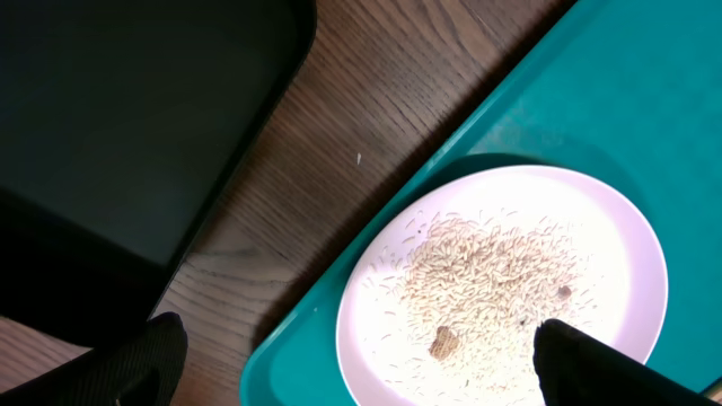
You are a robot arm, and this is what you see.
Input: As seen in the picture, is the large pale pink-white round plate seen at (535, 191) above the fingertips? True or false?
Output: true
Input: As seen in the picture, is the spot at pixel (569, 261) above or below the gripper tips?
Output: above
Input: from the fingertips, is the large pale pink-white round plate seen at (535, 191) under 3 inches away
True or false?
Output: false
